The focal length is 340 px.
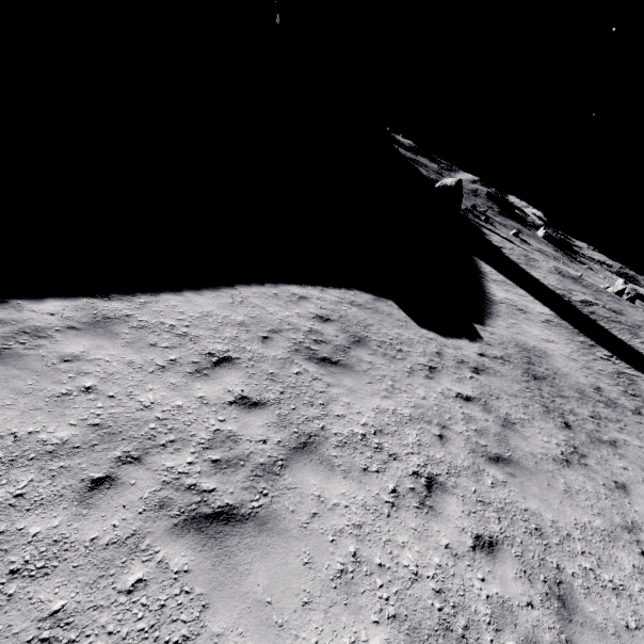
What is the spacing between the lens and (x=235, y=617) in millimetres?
3235

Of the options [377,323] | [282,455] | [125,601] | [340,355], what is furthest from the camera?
[377,323]

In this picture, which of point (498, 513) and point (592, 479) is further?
point (592, 479)

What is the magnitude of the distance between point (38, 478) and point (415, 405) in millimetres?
6414

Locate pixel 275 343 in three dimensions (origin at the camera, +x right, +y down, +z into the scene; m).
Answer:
(-1.01, 0.48, 7.35)

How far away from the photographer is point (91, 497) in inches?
141

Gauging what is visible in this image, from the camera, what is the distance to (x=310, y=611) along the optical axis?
3510mm

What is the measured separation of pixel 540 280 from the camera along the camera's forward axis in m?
28.5

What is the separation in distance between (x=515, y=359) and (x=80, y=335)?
13.9 m

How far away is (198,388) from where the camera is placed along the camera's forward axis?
543 cm

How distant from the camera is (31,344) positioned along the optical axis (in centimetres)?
491

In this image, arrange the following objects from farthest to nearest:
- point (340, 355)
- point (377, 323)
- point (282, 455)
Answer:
point (377, 323), point (340, 355), point (282, 455)

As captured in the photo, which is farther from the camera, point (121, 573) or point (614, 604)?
point (614, 604)

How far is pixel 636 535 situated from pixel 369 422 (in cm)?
582

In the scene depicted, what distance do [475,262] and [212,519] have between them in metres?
27.1

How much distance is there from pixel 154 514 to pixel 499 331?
15722 millimetres

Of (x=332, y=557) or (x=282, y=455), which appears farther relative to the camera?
(x=282, y=455)

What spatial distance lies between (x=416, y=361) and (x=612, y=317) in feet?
85.5

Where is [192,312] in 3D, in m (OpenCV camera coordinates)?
(-2.75, -0.19, 7.15)

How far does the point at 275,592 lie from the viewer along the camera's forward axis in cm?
353

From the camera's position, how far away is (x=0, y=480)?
342 centimetres

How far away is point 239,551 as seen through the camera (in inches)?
146

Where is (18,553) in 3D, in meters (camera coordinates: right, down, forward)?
(-2.71, 2.07, 3.02)
